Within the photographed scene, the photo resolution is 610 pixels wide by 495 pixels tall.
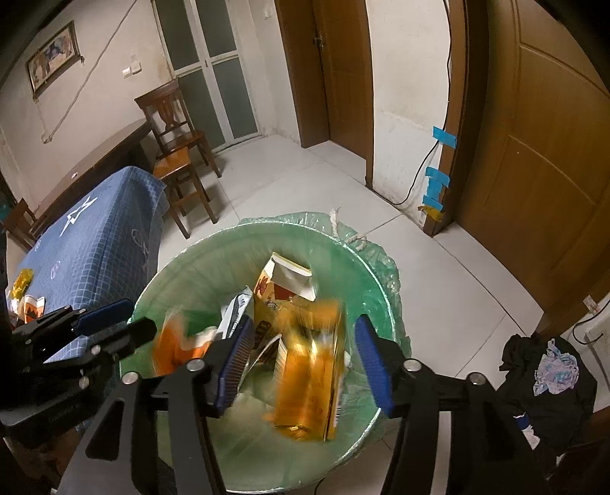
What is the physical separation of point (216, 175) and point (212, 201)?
1.404 ft

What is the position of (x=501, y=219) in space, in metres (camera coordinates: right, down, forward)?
(0.993, -0.200, 0.868)

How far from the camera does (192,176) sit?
4.420ft

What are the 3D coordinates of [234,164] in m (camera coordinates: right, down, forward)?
(-0.703, -0.927, 2.075)

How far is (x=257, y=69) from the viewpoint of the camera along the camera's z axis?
1753 mm

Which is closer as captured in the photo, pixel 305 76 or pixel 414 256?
pixel 414 256

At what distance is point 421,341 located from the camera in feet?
2.923

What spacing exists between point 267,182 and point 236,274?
1.650 metres

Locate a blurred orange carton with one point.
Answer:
(309, 377)

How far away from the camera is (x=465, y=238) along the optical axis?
45.82 inches

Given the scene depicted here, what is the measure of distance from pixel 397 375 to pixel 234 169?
2237 mm

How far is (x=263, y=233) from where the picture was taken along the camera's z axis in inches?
9.74

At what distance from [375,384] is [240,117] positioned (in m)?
2.688

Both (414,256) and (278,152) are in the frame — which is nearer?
(414,256)

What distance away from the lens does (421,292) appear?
3.392ft

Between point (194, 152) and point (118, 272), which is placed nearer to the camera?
point (118, 272)

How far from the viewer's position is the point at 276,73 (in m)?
1.638

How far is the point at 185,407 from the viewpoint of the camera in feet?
0.174
